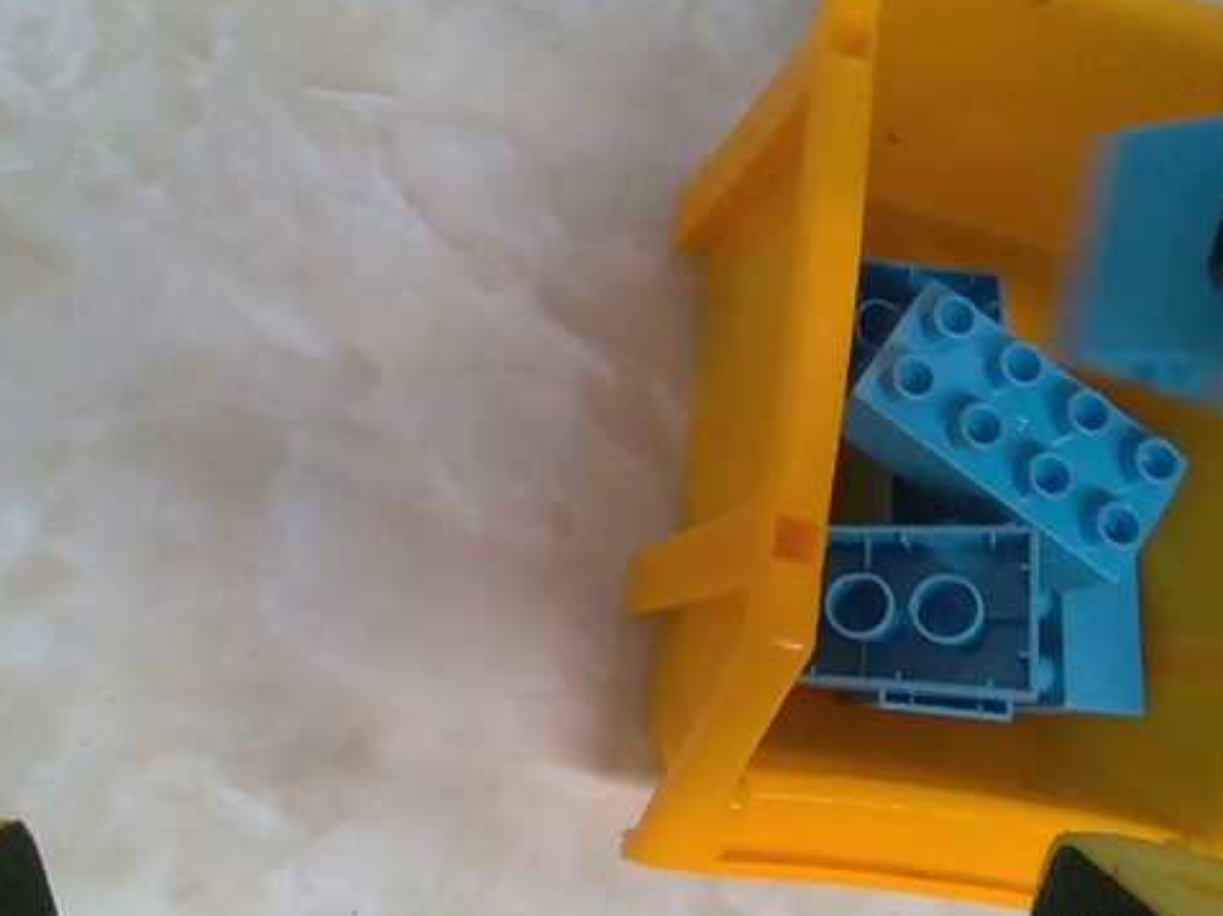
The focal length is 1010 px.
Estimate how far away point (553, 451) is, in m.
0.230
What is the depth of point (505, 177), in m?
0.241
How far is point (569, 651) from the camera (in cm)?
22.2
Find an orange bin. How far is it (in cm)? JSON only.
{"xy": [930, 124], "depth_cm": 22.7}
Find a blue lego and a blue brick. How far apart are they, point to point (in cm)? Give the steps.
Blue lego: at (963, 410), depth ≈ 19.9 cm
Blue brick: at (930, 605), depth ≈ 20.6 cm
Difference in the image plane ≈ 3.9 cm
Depth difference = 20.6 − 19.9 = 0.7 cm
Straight-line distance = √(difference in the image plane² + depth difference²) = √(3.9² + 0.7²) = 4.0 cm
